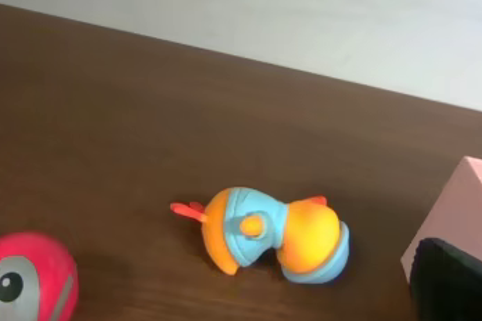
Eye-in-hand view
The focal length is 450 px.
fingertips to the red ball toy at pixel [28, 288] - 15 centimetres
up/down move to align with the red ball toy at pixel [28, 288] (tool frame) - down 10 centimetres
